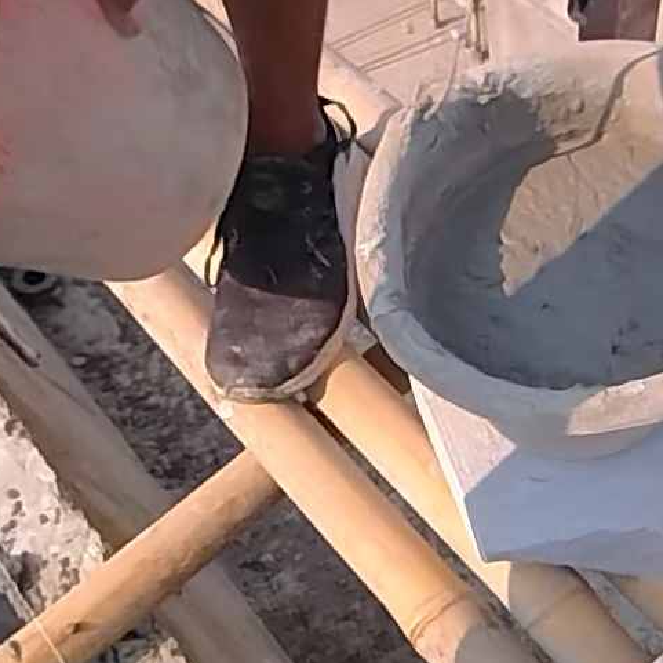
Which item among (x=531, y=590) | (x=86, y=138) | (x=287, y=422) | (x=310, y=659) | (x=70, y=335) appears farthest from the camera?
(x=70, y=335)

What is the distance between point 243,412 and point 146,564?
0.504 ft

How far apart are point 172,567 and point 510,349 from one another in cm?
38.8

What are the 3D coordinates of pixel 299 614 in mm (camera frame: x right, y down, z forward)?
(-52, 467, 1293)

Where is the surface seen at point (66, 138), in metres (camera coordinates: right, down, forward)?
(-0.130, -0.095, 0.476)

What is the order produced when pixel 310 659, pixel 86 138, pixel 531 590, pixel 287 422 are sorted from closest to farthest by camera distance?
pixel 86 138
pixel 531 590
pixel 287 422
pixel 310 659

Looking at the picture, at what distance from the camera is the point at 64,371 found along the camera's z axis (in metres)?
1.663

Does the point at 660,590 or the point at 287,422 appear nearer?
the point at 660,590

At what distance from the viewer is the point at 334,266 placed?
0.703 meters

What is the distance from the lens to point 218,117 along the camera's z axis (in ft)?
1.794

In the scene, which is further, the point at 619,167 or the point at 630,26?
the point at 630,26

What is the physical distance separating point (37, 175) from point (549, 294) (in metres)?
0.281

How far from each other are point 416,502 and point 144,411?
1073 millimetres

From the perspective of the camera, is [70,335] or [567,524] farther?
[70,335]

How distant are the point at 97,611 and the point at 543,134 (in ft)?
1.664

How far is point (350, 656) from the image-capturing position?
1.232 metres

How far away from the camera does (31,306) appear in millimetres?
1811

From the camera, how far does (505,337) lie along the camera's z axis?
457mm

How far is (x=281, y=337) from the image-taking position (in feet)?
2.228

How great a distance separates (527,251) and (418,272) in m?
0.070

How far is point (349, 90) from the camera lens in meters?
0.892

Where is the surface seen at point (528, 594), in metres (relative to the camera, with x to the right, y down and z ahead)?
(0.143, 0.192, 0.547)

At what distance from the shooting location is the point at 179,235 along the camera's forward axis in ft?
1.821
